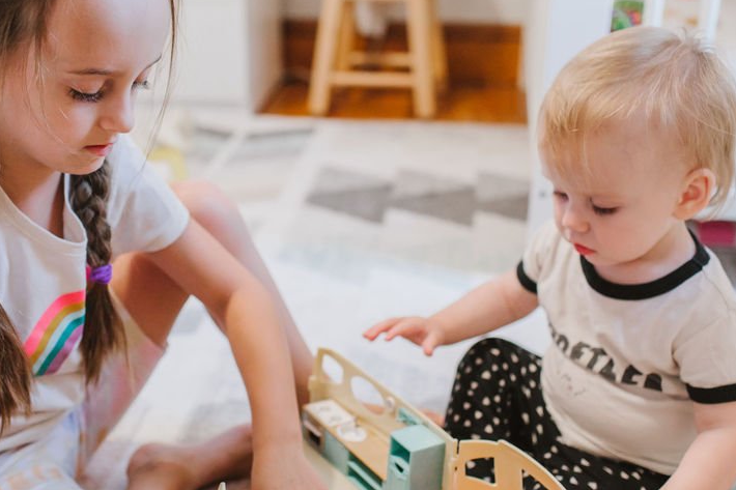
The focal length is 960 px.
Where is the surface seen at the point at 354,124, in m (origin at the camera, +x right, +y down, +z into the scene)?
(-0.03, -0.28, 2.29)

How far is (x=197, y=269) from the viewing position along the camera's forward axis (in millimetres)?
870

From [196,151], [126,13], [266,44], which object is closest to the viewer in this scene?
[126,13]

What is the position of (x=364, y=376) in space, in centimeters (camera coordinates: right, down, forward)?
(0, 12, 86)

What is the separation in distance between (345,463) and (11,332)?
1.03 feet

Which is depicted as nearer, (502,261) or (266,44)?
(502,261)

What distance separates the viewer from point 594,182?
79cm

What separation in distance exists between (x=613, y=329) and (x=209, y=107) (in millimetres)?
1658

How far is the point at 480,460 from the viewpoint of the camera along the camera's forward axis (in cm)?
94

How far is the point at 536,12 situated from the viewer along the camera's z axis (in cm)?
197

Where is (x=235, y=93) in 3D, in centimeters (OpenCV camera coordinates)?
(-32, -37, 233)

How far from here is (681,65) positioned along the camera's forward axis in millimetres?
788

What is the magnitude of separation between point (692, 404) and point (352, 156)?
127 centimetres

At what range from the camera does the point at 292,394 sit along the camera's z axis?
814 mm

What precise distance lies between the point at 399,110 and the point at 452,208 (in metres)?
0.75

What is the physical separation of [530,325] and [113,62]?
793 millimetres

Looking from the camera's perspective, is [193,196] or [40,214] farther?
[193,196]

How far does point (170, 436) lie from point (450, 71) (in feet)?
6.32

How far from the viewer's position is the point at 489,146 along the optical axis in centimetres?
212

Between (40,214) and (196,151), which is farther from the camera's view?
(196,151)

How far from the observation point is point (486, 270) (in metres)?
1.48

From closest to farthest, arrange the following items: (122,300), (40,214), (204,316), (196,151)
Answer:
1. (40,214)
2. (122,300)
3. (204,316)
4. (196,151)

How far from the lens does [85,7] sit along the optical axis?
0.61 metres
